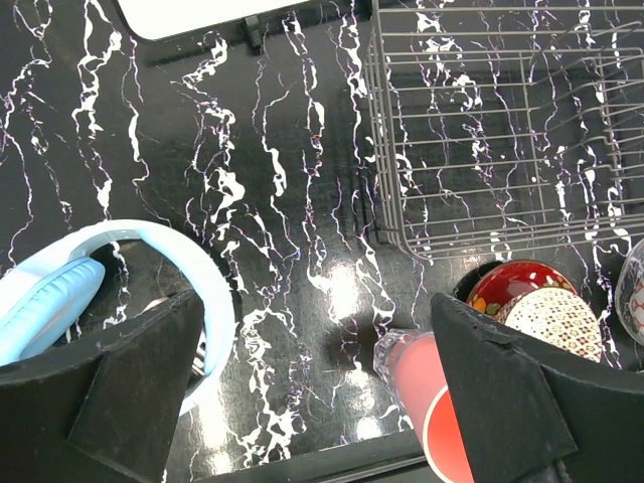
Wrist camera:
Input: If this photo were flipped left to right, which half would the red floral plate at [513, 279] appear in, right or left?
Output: left
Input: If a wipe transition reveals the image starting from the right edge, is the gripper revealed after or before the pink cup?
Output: after
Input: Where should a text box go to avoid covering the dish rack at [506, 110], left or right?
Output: left
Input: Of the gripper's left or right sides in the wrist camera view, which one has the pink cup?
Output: right
